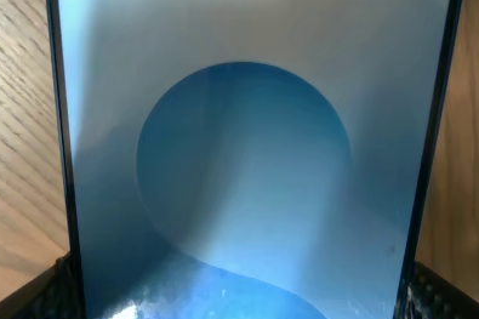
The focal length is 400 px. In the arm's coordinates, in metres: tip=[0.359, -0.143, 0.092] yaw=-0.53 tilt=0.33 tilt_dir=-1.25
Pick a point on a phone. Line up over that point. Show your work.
Phone: pixel (251, 43)
Spot straight below the gripper: (238, 288)
Gap right in the picture: about 0.006 m
Gap up in the picture: about 0.056 m
Picture right, in the arm's axes = (cos(yaw), sin(yaw)) = (cos(-0.53), sin(-0.53)) = (0.863, -0.506)
Picture up, in the arm's axes = (-sin(yaw), cos(yaw)) = (0.506, 0.863)
Move = gap right * picture right + gap up * picture up = 0.006 * (0.863, -0.506) + 0.056 * (0.506, 0.863) = (0.034, 0.045) m
New position = tip + move = (0.359, -0.143) + (0.034, 0.045) = (0.393, -0.098) m
Length of the move = sqrt(0.034^2 + 0.045^2) = 0.056 m
Already lined up (within 0.02 m)? 0.056 >= 0.02, so no
